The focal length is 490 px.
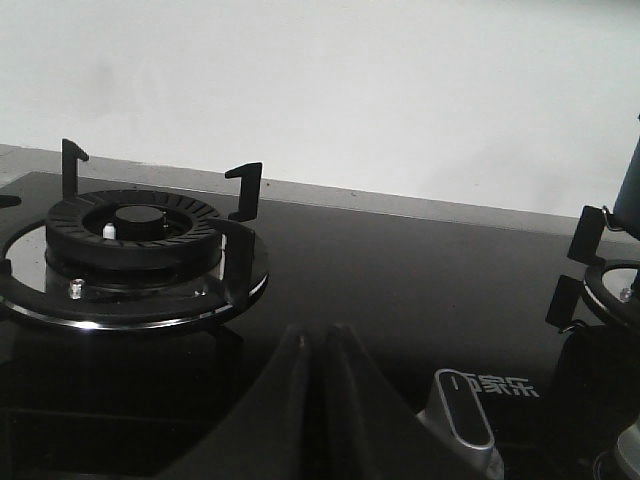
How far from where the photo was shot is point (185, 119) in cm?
56.4

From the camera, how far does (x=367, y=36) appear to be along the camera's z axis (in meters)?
0.549

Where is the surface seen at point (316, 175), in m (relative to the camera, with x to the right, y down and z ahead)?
(-0.005, -0.054, 0.598)

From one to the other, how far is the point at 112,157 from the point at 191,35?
167mm

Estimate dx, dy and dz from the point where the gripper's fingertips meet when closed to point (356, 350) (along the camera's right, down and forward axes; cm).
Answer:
(0.8, -0.7, -1.7)

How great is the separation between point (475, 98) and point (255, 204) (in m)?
0.320

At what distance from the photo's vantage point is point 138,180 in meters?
0.517

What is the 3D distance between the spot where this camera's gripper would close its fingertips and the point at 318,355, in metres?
0.164

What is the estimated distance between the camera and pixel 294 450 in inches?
2.61

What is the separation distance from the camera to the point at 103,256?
277mm

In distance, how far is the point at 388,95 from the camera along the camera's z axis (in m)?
0.573

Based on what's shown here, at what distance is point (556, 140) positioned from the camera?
1.985ft

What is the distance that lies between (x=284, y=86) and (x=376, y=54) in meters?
0.110

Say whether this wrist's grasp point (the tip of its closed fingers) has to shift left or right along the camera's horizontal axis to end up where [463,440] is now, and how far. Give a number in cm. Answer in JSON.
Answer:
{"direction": "right", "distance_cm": 4.9}

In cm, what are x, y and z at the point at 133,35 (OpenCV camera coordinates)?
(-20.0, -19.7, 53.0)

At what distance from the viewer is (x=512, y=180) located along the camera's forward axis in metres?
0.619

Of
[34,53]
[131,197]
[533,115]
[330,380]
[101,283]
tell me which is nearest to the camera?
[330,380]

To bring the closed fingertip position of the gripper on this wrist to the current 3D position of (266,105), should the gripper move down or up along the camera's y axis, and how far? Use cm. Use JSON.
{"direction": "up", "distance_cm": 16.4}

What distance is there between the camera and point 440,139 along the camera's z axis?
59.5cm

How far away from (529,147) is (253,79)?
1.120 ft

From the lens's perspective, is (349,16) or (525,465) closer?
(525,465)

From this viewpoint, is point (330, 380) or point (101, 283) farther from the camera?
point (101, 283)

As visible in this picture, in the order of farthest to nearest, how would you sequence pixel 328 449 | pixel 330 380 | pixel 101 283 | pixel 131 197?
pixel 131 197
pixel 101 283
pixel 328 449
pixel 330 380

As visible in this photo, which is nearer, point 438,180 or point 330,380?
point 330,380

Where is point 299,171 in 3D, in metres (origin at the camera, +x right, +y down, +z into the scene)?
(-0.026, -0.059, 0.594)

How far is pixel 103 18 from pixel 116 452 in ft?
1.538

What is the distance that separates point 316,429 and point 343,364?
148 millimetres
